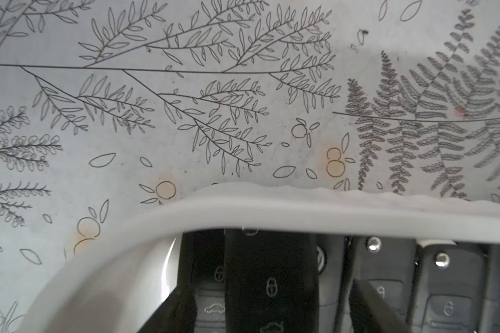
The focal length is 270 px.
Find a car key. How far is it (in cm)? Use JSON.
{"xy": [270, 268], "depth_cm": 9.1}
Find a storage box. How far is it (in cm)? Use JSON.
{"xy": [336, 217], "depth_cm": 6.0}
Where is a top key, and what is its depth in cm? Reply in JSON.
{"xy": [270, 294], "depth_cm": 9.1}
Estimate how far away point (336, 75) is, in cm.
12.5
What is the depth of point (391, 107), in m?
0.13
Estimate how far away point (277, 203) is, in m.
0.06
